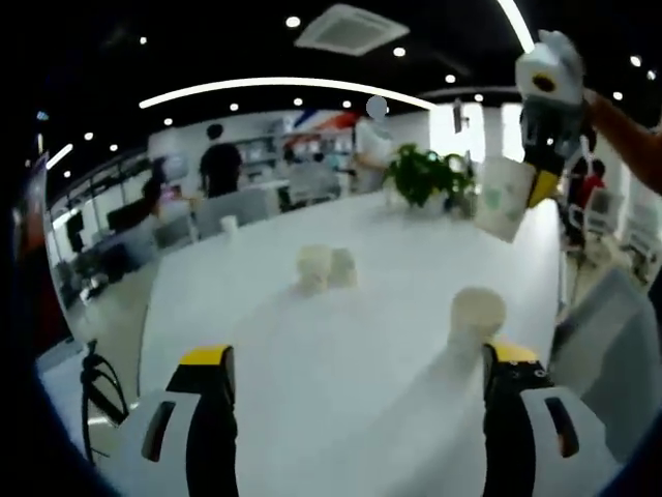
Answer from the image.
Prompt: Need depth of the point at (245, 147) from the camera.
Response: Approximately 163.5 in

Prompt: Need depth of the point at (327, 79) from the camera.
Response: Approximately 139.3 in

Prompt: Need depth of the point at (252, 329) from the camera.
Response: Approximately 14.1 in

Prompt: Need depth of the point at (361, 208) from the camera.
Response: Approximately 43.3 in

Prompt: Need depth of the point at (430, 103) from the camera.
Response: Approximately 186.5 in

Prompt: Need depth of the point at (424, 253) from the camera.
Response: Approximately 23.1 in

